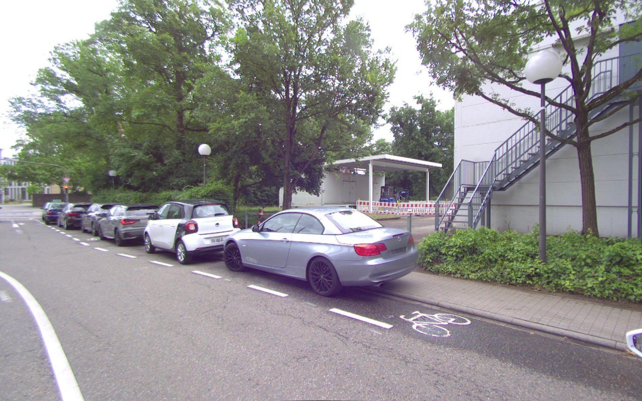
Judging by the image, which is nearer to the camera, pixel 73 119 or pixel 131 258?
pixel 131 258

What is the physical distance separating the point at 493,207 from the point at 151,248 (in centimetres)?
1209

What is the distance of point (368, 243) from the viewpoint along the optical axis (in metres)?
5.03

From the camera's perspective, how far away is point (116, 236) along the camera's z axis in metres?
11.2

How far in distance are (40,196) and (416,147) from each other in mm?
65618

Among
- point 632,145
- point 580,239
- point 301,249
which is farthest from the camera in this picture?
point 632,145

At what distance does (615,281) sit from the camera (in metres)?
4.89

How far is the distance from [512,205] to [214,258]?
10.4 meters

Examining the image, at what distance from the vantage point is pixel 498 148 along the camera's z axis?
12276 mm

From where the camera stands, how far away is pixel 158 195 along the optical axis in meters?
16.7

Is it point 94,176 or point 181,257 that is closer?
point 181,257

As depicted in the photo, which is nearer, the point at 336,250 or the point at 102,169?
the point at 336,250

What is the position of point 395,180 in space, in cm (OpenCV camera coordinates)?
(1056, -316, 4833)

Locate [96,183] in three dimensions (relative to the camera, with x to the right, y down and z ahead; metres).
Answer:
(-19.53, -1.56, 28.33)

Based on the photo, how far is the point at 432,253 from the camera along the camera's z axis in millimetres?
7191

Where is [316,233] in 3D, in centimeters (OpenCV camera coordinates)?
(-11, 48, 551)

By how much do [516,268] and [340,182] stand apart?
2772 centimetres

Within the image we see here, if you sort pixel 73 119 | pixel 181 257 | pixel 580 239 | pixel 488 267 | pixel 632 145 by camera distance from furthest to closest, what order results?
1. pixel 73 119
2. pixel 632 145
3. pixel 181 257
4. pixel 580 239
5. pixel 488 267

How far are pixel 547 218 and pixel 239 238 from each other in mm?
10347

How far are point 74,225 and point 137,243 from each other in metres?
11.6

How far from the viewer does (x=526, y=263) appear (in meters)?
5.97

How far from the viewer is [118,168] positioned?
1752cm

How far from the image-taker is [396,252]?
5.40 meters
